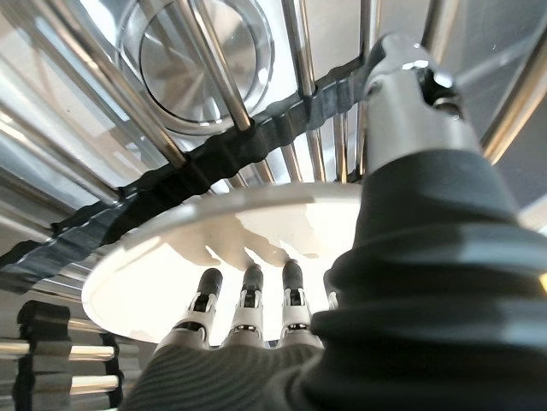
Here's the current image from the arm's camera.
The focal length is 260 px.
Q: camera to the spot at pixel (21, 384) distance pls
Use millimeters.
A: 109 millimeters.
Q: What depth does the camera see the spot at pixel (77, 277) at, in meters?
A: 0.136 meters.
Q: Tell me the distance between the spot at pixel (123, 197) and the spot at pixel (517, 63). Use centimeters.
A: 51.2 centimeters.
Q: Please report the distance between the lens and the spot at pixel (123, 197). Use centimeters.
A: 11.8 centimeters.
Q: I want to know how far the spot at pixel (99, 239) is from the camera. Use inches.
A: 5.0 inches.
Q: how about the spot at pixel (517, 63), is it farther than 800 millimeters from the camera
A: No.
